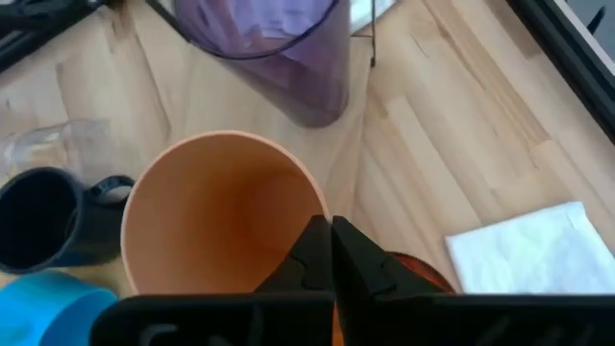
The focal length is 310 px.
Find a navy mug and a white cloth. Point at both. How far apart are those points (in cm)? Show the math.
Navy mug: at (61, 216), depth ≈ 34.8 cm
White cloth: at (539, 254), depth ≈ 26.6 cm
Offset in the image plane ≈ 47.9 cm
Depth offset = 34.8 - 26.6 = 8.2 cm
Distance = sqrt(offset in the image plane^2 + depth offset^2) = sqrt(47.9^2 + 8.2^2) = 48.6 cm
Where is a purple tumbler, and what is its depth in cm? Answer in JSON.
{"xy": [286, 58], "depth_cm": 14.3}
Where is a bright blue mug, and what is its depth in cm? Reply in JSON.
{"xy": [52, 304], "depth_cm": 29.6}
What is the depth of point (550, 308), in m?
0.035
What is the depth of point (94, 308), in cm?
32.8
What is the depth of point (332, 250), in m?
0.087
